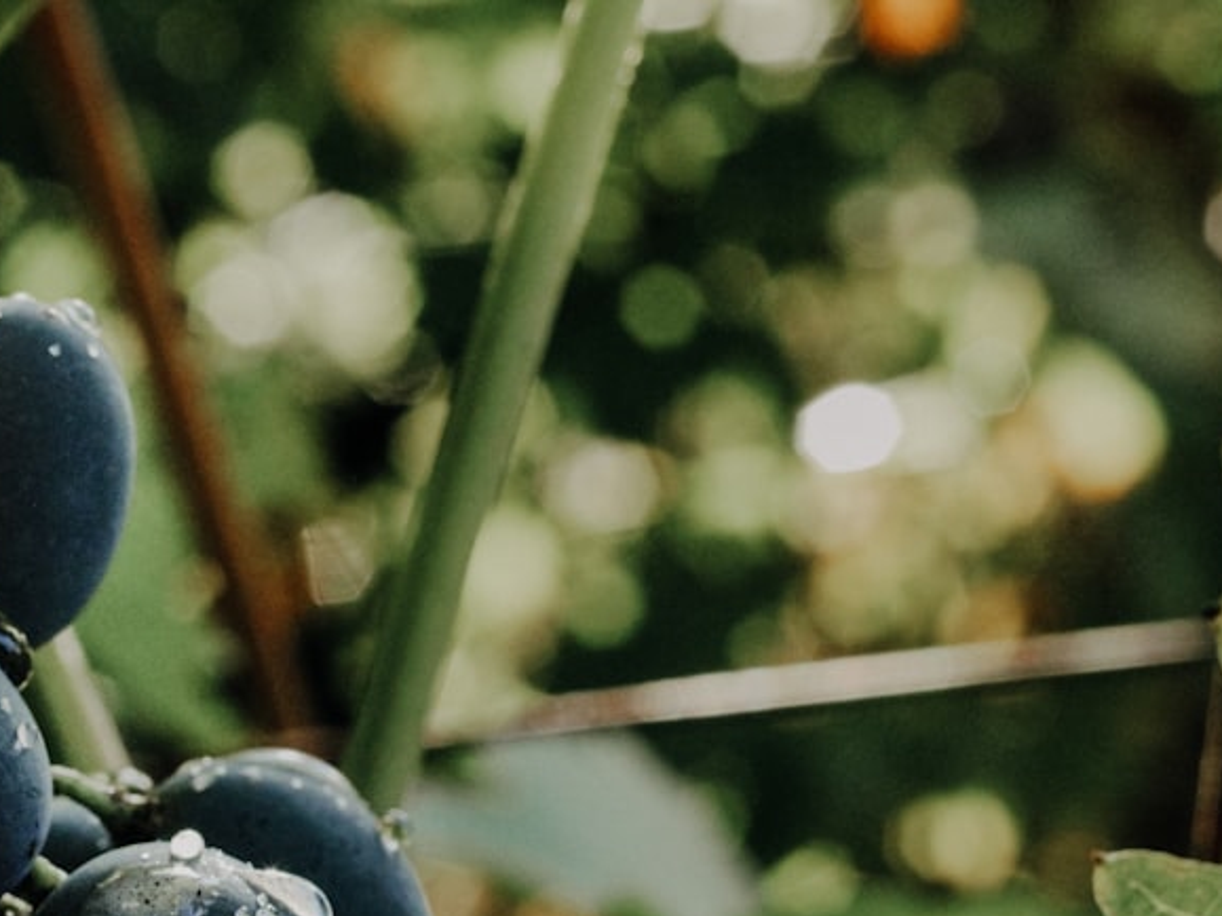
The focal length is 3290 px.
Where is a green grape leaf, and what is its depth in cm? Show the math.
Location: (594, 834)
Edges: (421, 784), (754, 885)
Span in the image = sqrt((754 - 421)^2 + (885 - 784)^2) = 348 px
Real span: about 3.0 cm
Distance = focal length * real span / span in the image = 3290 * 3.0 / 348 = 28.4 cm
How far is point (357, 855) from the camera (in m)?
0.154
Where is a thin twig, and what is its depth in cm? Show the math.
Location: (860, 682)
Edges: (429, 739), (1208, 638)
Span in the image = sqrt((1208 - 429)^2 + (739 - 638)^2) = 786 px
Real span: about 6.1 cm
Distance = focal length * real span / span in the image = 3290 * 6.1 / 786 = 25.5 cm
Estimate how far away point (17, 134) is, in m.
0.315
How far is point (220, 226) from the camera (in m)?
0.356
